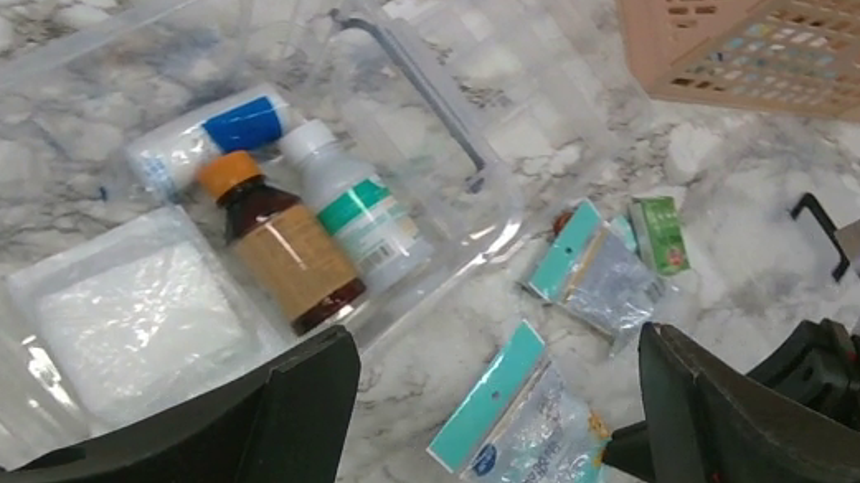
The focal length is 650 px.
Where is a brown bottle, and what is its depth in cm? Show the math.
Location: (278, 236)
Endpoints: (218, 158), (334, 313)
Size in the image = √((334 − 218)² + (313 − 158)²) = 194 px
Physical size ≈ 9.8 cm
Depth = focal length × physical size / size in the image = 650 × 9.8 / 194 = 32.8 cm
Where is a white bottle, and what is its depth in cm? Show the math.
Location: (347, 195)
Endpoints: (299, 127), (405, 274)
Size in the image = √((405 − 299)² + (274 − 127)²) = 181 px
Physical size ≈ 9.8 cm
Depth = focal length × physical size / size in the image = 650 × 9.8 / 181 = 35.2 cm
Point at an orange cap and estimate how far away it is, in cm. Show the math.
Location: (233, 167)
Endpoints: (203, 186), (251, 160)
Size in the image = √((251 − 203)² + (186 − 160)²) = 55 px
Physical size ≈ 2.7 cm
Depth = focal length × physical size / size in the image = 650 × 2.7 / 55 = 31.9 cm
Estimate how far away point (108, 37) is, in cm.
23.6
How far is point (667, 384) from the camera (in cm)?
12.0
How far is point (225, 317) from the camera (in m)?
0.338
